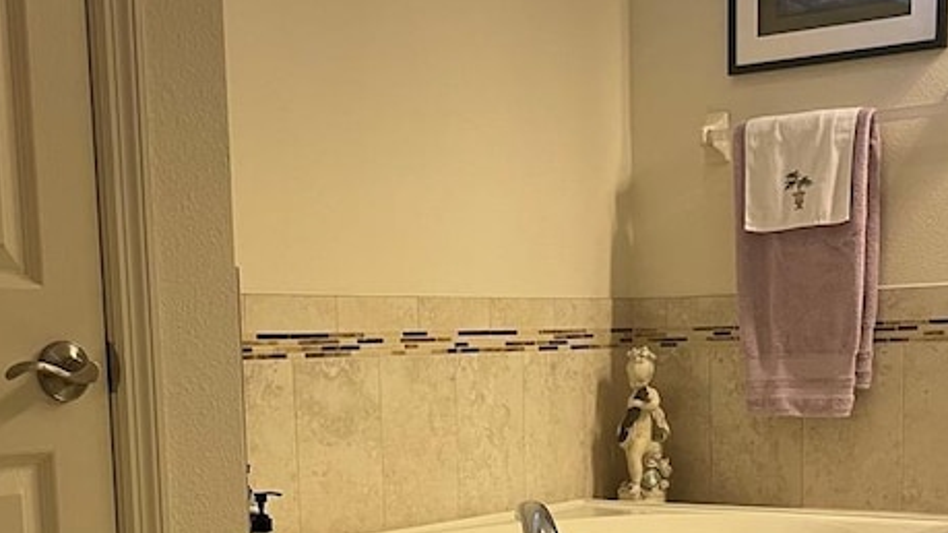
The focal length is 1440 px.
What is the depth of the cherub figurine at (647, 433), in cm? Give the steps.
Edges: (644, 345), (643, 500)
Real span ~ 37.7 cm
Span in the image = sqrt((644 - 643)**2 + (500 - 345)**2) = 155 px
Depth = focal length * real span / span in the image = 1440 * 37.7 / 155 = 350.2 cm
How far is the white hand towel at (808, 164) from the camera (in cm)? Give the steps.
Edges: (801, 112), (801, 230)
Real span ~ 26.7 cm
Span in the image = 230 - 112 = 118 px
Depth = focal length * real span / span in the image = 1440 * 26.7 / 118 = 325.8 cm
